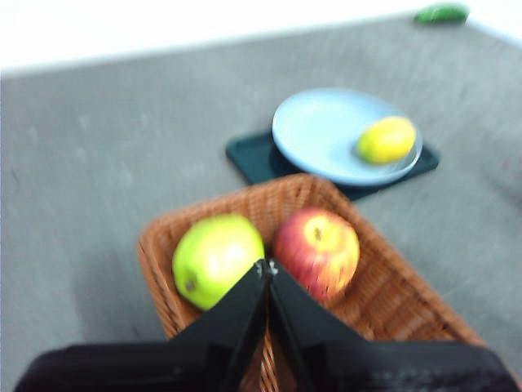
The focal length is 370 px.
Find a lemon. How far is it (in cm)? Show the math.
Location: (387, 140)
Opposite edges: (362, 159), (412, 124)
Size in the image = sqrt((412 - 362)^2 + (159 - 124)^2) = 61 px
Actual size: about 7.6 cm
Distance = focal length * actual size / size in the image = 370 * 7.6 / 61 = 46.1 cm
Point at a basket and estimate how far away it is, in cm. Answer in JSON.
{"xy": [382, 303], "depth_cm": 31.5}
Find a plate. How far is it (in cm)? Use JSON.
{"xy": [317, 130], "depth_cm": 55.6}
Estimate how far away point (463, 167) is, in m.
0.524
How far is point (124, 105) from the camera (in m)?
0.581
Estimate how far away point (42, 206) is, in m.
0.416
